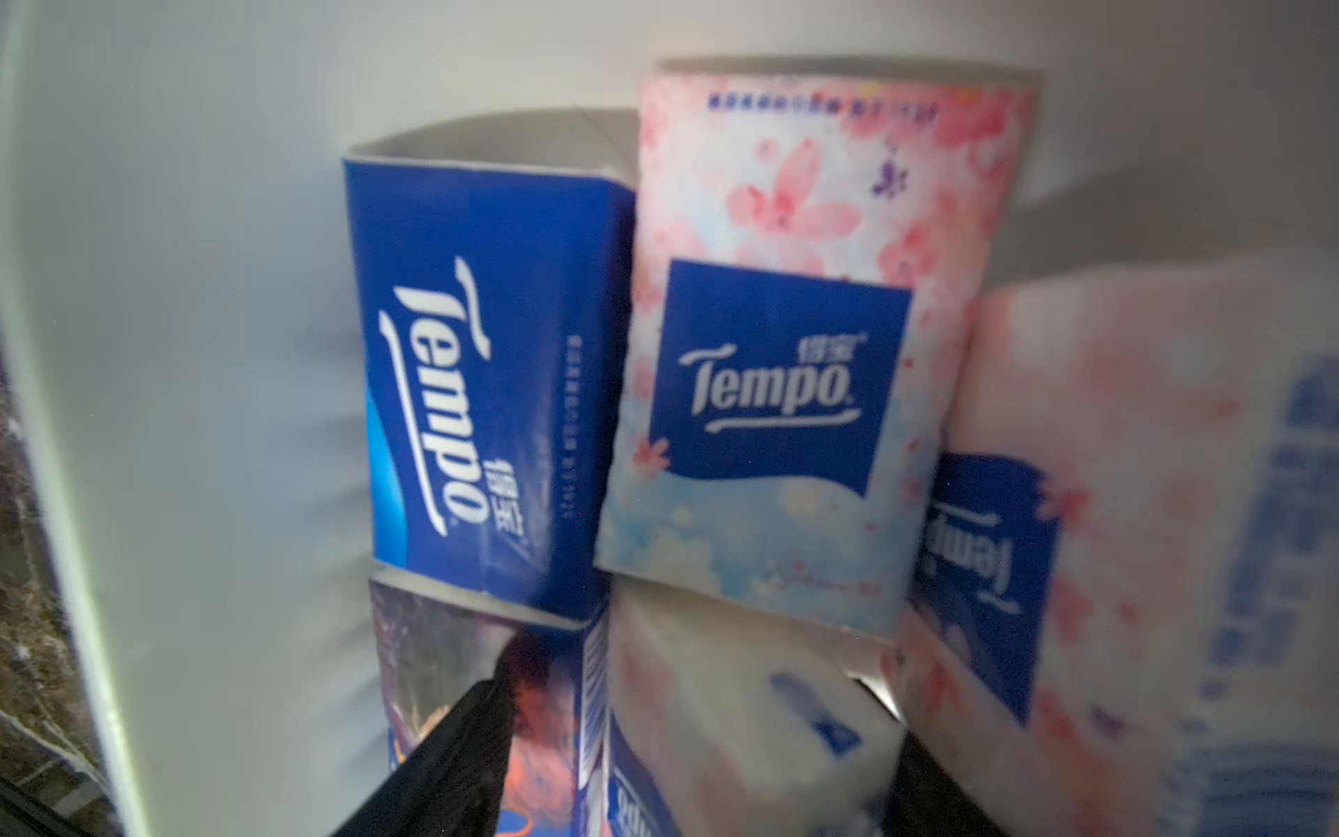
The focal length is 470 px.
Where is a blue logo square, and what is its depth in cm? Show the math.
Pixel: (783, 348)
Opposite edges: (658, 365), (888, 395)
Span in the image = sqrt((888 - 658)^2 + (395 - 365)^2) = 232 px
Real span ≈ 3.2 cm
Depth = focal length * real span / span in the image = 470 * 3.2 / 232 = 6.5 cm
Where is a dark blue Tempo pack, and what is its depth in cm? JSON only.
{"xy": [479, 392], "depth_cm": 7.3}
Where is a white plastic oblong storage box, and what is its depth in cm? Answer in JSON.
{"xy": [180, 290], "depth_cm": 6.7}
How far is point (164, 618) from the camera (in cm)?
7.7
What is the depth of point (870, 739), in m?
0.06
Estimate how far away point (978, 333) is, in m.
0.06
